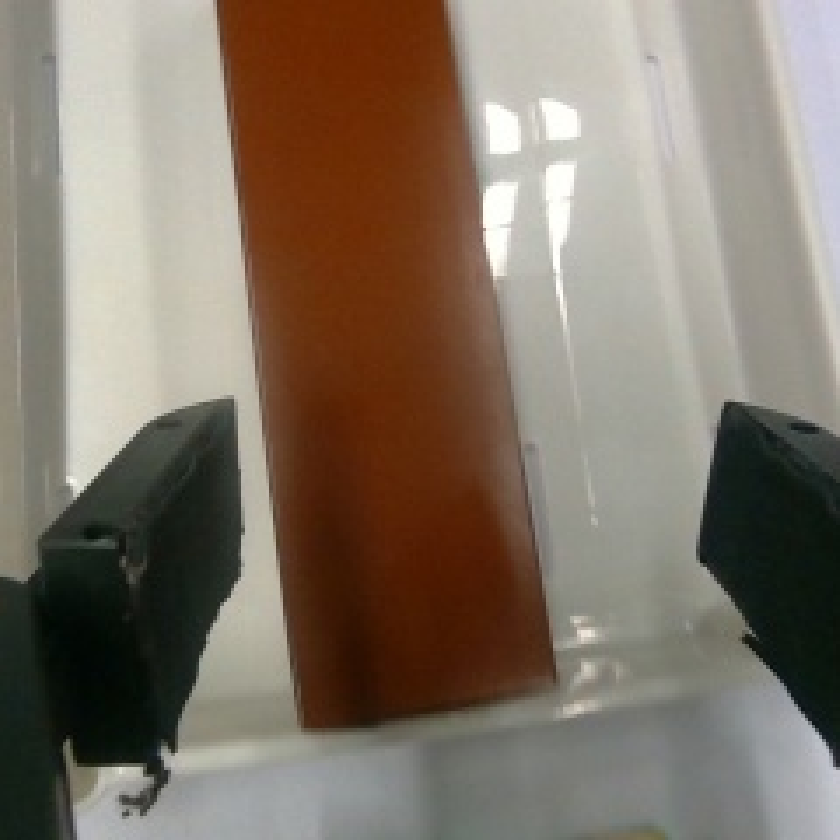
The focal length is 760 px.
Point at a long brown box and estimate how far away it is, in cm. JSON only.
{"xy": [418, 617], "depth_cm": 14.0}
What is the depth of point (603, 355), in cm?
21.5
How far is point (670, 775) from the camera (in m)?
0.202
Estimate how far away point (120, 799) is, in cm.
17.9
